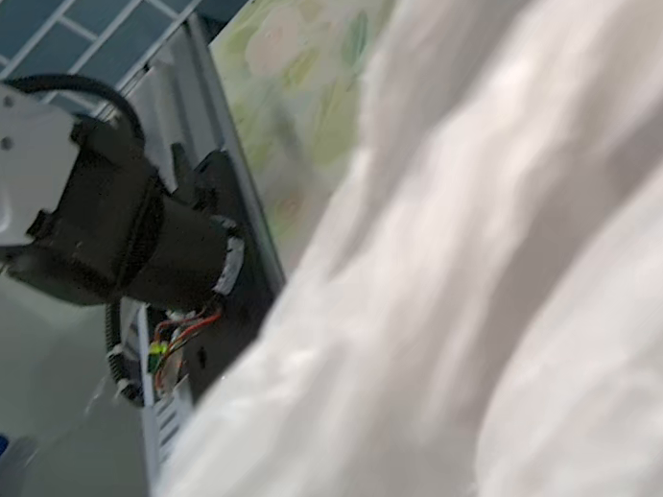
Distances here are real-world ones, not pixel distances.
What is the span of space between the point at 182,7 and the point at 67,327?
0.301m

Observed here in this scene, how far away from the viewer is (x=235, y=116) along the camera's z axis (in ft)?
1.859

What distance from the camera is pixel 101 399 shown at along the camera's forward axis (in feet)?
1.780

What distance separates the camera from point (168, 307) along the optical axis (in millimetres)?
469

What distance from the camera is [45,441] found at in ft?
1.895

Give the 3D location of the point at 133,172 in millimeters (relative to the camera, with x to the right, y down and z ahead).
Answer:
(-105, -43, 404)

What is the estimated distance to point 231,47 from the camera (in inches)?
24.33

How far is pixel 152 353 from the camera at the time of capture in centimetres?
50.2

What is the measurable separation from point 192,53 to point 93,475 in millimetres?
350

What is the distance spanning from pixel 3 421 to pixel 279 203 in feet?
1.023

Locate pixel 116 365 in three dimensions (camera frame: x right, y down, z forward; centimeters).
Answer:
(-14.3, 7.3, 52.9)

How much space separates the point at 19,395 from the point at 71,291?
0.275 m

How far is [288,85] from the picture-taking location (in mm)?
530

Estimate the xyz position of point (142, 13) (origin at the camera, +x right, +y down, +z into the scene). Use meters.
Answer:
(-0.178, -0.220, 0.686)

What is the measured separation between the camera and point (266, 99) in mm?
544

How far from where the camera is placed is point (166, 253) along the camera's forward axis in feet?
1.410
